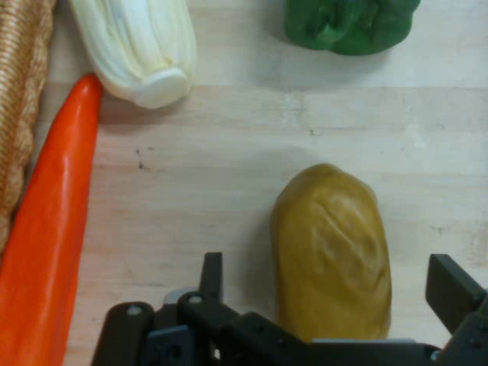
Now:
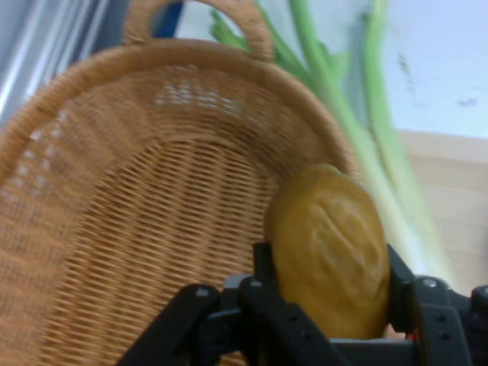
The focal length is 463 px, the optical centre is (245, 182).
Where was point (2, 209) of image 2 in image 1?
out of view
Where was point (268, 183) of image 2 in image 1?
out of view
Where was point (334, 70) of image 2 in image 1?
out of view
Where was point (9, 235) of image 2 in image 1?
out of view
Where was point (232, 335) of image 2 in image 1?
moved
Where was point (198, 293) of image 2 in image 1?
on the gripper
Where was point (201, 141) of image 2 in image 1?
out of view
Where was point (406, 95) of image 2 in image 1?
out of view
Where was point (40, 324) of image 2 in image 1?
out of view
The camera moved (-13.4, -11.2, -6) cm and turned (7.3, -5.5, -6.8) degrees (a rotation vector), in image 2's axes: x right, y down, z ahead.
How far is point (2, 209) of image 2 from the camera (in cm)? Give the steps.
Match in image 1: out of view, so can't triangulate
Depth ≈ 35.6 cm
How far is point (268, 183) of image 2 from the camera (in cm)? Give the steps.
Match in image 1: out of view, so can't triangulate
Depth ≈ 36.4 cm
